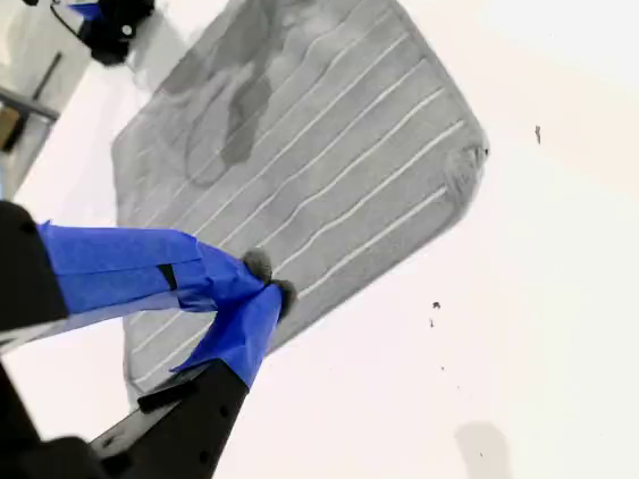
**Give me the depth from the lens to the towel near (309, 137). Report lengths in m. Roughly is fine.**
around 0.32 m

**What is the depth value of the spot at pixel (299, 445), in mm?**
around 254 mm

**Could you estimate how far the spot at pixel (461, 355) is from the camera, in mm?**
around 212 mm

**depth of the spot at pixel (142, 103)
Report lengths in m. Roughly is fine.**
around 0.51 m

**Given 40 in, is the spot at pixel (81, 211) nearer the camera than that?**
yes

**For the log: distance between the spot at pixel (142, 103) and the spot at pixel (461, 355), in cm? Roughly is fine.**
around 43 cm

